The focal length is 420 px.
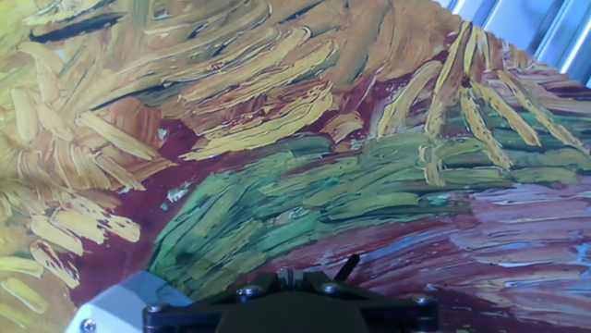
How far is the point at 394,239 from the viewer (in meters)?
0.267

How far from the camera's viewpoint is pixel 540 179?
0.269 meters

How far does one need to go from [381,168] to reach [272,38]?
0.364 feet

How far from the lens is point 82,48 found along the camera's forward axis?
0.275 m

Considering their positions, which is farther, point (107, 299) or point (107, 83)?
point (107, 83)

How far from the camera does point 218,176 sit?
0.272m

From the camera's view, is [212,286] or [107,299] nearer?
[107,299]

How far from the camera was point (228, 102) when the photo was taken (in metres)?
0.273

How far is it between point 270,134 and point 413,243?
116 mm

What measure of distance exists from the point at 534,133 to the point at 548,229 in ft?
0.204

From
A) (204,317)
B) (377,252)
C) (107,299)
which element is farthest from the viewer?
(377,252)

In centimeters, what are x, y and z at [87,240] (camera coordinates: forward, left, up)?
(27.1, 13.7, -5.0)

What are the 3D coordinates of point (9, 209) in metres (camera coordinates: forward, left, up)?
(0.273, 0.188, -0.030)

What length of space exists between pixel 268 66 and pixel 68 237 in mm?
170

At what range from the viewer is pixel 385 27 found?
273 mm

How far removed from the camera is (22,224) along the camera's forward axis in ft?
0.895

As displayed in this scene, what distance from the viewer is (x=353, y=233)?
26.9 cm

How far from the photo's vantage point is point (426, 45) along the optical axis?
0.893 feet

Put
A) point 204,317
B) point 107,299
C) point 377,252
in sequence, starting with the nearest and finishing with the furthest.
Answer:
point 204,317 → point 107,299 → point 377,252

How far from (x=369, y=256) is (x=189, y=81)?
163 millimetres

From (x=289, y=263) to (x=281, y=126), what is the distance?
89 millimetres

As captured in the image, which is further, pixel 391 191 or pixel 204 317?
pixel 391 191

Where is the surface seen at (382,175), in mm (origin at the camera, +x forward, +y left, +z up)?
(270, -55, -8)
